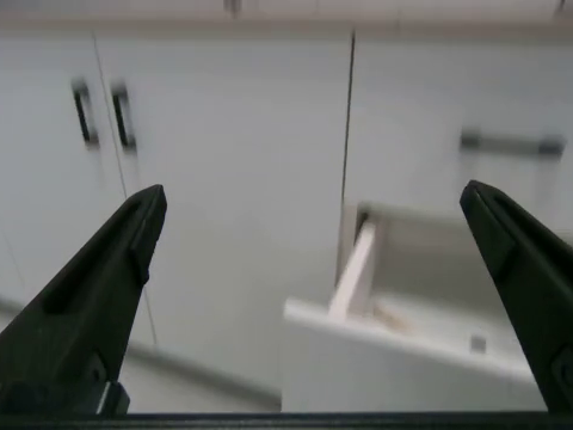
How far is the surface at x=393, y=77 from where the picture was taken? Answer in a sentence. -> Along the camera's viewing axis, the surface at x=393, y=77 is 0.462m out.
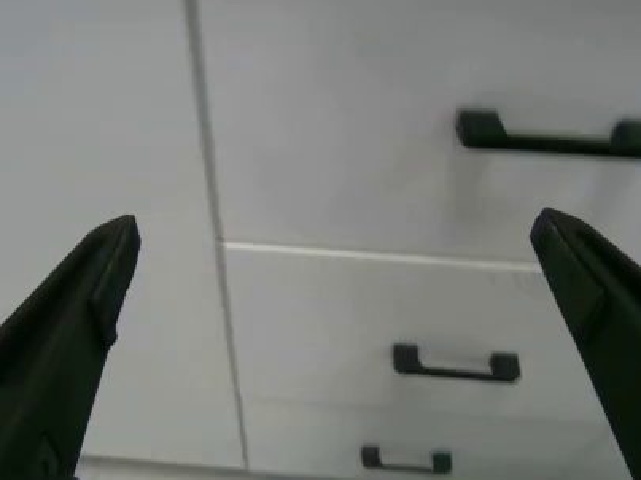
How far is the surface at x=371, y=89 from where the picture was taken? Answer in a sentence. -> Along the camera's viewing axis, the surface at x=371, y=89 is 0.275m out.
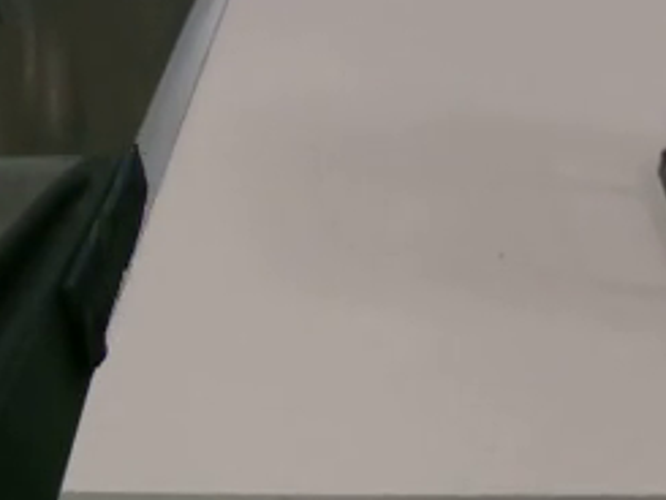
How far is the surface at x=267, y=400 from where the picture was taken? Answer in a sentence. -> Along the camera's viewing axis, the surface at x=267, y=400 is 0.364m out.
